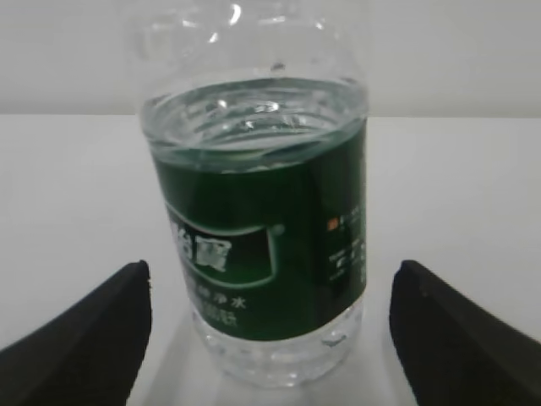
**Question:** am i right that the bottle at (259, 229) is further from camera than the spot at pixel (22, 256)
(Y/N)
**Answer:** N.

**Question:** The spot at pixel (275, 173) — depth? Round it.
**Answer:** Its depth is about 9 centimetres.

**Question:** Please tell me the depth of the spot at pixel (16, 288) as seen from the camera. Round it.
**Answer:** Maybe 18 centimetres.

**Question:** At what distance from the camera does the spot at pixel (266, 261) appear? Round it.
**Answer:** 10 centimetres or so.

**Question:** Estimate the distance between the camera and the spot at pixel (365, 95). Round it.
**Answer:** The spot at pixel (365, 95) sits about 33 centimetres away.

